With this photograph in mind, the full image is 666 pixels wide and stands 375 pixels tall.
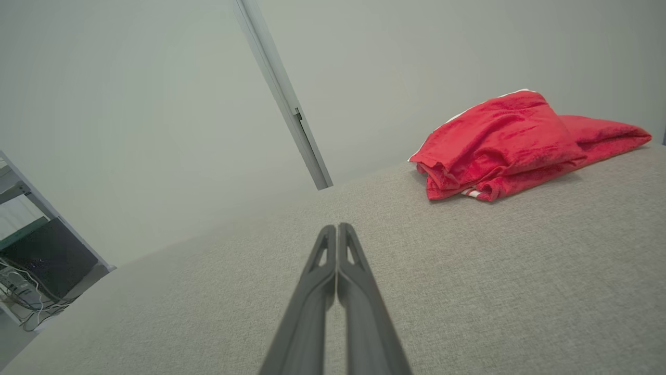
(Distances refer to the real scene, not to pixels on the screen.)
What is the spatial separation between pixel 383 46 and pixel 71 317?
2.927 ft

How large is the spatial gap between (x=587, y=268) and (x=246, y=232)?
441 mm

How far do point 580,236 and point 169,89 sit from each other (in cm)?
93.6

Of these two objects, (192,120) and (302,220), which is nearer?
(302,220)

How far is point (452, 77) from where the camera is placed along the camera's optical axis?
2.210ft

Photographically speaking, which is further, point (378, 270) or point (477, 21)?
point (477, 21)

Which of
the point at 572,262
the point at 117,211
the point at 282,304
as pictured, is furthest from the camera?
the point at 117,211

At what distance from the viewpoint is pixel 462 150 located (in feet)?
0.922

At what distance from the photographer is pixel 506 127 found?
11.74 inches

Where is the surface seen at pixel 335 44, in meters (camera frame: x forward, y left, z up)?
(0.652, -0.010, 0.419)

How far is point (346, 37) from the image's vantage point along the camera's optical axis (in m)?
0.643

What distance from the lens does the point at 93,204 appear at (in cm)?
93.9

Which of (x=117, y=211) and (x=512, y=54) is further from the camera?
(x=117, y=211)

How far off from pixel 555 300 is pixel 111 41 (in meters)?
1.053

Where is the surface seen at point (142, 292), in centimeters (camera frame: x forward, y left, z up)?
(41.3, 31.0, -13.9)

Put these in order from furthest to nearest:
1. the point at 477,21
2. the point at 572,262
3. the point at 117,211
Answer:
the point at 117,211
the point at 477,21
the point at 572,262

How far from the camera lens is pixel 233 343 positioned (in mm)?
246

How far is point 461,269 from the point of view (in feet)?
0.721

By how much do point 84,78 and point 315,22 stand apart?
700 mm

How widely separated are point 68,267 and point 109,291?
174.8 centimetres

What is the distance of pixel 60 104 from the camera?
761mm

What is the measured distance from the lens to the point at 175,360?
0.258 meters

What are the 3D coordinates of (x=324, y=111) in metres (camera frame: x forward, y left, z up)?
(0.736, 0.019, 0.278)
